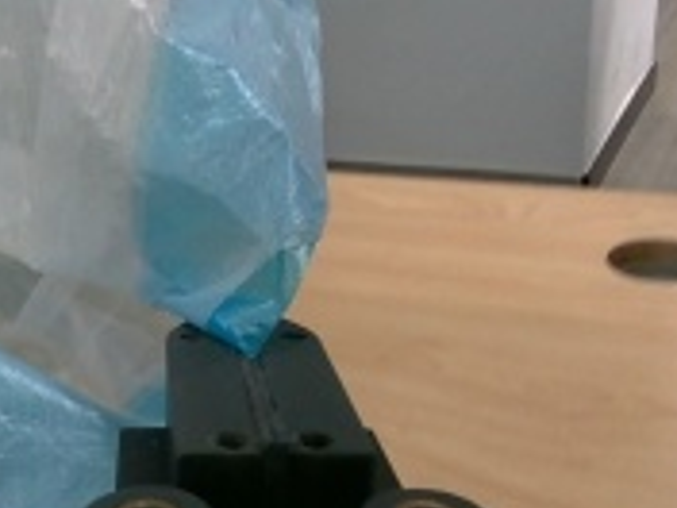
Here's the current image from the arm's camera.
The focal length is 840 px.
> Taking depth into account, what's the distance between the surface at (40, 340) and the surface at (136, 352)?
About 1.6 centimetres
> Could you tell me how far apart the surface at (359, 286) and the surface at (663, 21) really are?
About 286.2 centimetres
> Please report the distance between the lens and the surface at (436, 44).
About 190.7 centimetres
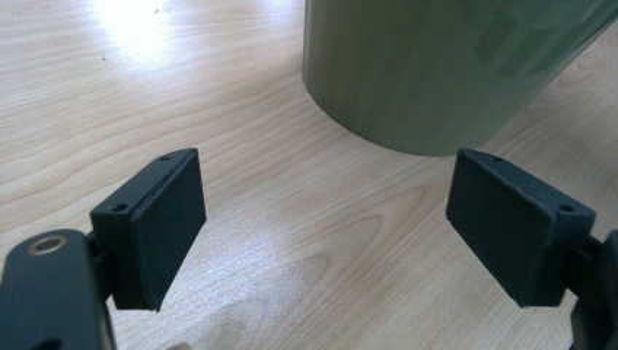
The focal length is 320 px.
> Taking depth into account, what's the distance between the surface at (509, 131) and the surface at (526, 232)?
About 19.8 centimetres
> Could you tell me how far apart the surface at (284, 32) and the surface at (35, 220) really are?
About 22.5 centimetres
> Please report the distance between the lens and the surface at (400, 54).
About 15.8 centimetres
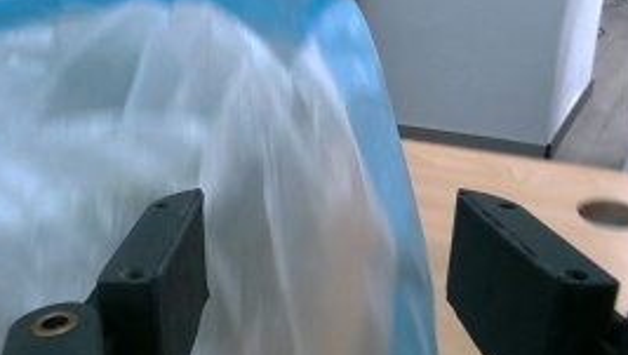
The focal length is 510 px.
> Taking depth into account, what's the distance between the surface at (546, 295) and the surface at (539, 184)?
About 47.1 centimetres
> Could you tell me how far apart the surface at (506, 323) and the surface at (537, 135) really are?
About 191.0 centimetres
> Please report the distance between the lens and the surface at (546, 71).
About 173.2 centimetres
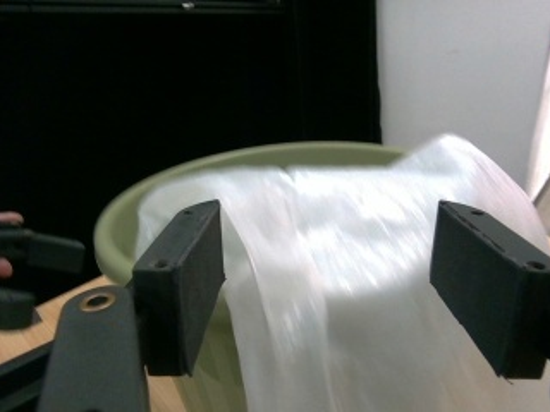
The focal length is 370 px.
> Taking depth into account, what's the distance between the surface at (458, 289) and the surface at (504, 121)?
About 182.5 centimetres
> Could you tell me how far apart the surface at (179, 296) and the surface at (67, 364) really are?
About 2.2 centimetres
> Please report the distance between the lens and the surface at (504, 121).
About 158.7 centimetres
